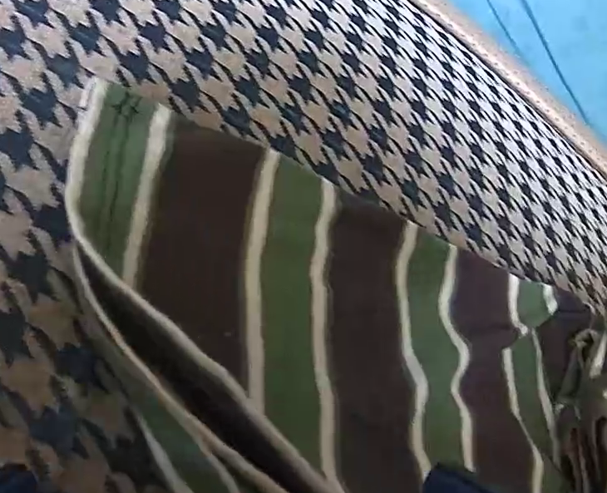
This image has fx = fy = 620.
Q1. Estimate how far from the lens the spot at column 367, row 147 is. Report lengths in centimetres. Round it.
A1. 28 centimeters

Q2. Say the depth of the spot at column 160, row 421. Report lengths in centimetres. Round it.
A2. 16 centimeters

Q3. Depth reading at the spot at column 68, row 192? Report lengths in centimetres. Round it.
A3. 18 centimeters

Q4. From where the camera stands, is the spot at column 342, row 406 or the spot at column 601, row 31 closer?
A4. the spot at column 342, row 406

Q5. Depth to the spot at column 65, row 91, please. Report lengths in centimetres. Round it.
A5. 20 centimeters

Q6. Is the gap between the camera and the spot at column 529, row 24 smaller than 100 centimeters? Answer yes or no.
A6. yes

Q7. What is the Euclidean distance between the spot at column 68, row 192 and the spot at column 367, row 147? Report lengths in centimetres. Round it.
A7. 15 centimeters

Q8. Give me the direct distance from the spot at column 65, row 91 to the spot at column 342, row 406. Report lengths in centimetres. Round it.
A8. 14 centimeters

